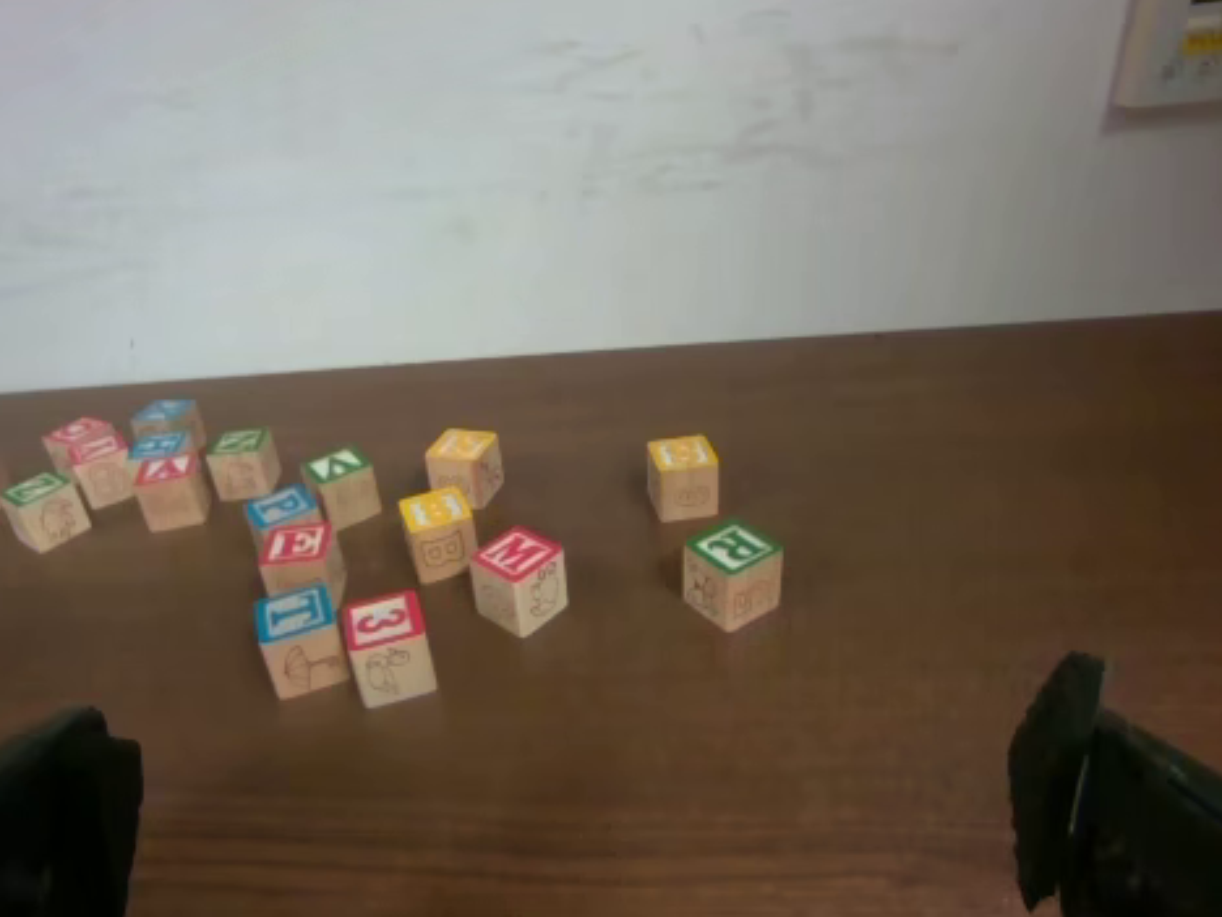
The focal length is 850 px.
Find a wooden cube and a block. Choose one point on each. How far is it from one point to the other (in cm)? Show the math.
Wooden cube: pixel (520, 586), depth ≈ 35.2 cm
Block: pixel (735, 557), depth ≈ 34.6 cm
Gap in the image plane ≈ 8.8 cm
Depth gap = 35.2 - 34.6 = 0.6 cm
Distance = √(gap in the image plane² + depth gap²) = √(8.8² + 0.6²) = 8.8 cm
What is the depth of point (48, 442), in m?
0.506
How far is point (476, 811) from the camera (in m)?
0.289
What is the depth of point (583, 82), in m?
0.534
